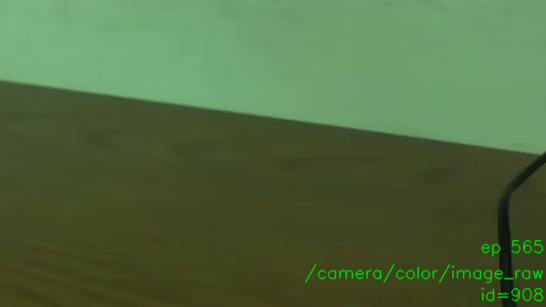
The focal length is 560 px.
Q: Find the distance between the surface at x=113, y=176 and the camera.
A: around 0.520m
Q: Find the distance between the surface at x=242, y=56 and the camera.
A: around 0.630m
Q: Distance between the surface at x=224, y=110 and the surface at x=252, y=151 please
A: around 0.115m
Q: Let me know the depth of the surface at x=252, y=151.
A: around 0.564m
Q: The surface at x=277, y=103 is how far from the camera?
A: around 0.641m
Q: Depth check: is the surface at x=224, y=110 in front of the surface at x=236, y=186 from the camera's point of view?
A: no
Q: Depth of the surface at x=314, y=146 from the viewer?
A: around 0.579m
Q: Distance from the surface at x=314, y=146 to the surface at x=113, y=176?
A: around 0.192m
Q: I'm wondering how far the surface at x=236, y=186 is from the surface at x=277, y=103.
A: around 0.167m
